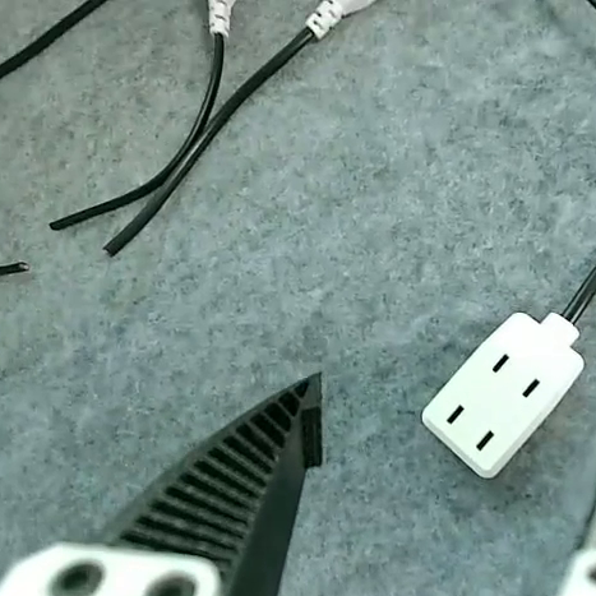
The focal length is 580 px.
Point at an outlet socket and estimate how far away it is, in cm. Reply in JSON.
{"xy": [502, 393], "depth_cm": 18.0}
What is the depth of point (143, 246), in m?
0.250
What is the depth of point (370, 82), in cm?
23.9
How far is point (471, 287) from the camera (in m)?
0.209
